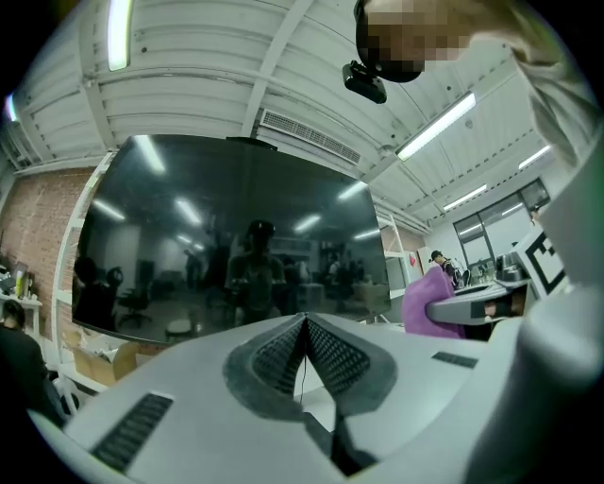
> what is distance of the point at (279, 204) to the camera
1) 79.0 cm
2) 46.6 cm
2)
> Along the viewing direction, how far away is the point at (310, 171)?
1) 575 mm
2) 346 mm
1)
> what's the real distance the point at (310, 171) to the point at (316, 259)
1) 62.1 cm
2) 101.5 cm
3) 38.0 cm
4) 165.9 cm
3)
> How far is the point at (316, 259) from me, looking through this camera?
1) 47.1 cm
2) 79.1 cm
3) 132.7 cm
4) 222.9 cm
1)
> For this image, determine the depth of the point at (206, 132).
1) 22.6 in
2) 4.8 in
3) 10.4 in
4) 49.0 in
4)
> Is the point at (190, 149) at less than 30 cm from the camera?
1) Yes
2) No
2)
